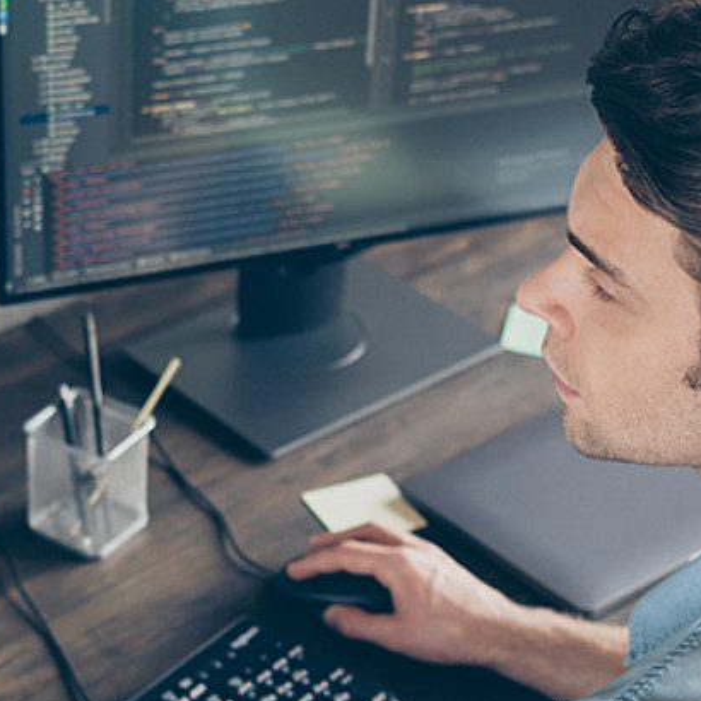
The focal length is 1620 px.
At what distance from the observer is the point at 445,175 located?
160 cm

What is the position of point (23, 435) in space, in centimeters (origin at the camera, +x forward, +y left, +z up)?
(153, 31, -8)

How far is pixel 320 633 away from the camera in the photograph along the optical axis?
1.31 m

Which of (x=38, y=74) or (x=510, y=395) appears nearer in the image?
(x=38, y=74)

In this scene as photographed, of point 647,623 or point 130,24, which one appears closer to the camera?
point 647,623

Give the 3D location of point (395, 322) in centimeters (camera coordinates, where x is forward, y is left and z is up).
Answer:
(170, -5, 3)

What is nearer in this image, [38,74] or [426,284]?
[38,74]

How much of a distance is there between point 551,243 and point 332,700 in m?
0.80

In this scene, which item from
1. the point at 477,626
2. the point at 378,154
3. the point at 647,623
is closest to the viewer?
the point at 647,623

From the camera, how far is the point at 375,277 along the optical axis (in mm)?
1783

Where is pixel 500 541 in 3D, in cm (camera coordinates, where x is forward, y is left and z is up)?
(140, -13, -17)

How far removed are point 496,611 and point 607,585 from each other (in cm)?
12

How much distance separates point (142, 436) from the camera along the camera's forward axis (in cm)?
139

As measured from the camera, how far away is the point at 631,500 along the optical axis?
145 centimetres

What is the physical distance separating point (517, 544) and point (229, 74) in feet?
1.58

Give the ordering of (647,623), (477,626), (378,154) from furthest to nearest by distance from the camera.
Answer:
(378,154)
(477,626)
(647,623)

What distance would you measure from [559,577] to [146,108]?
0.54 meters

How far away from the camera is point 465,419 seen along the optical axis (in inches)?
61.9

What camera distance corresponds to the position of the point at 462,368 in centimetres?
164

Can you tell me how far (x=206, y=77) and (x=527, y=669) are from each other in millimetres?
580

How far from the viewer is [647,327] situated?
1.01 meters

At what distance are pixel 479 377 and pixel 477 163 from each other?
213mm

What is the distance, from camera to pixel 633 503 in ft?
4.73
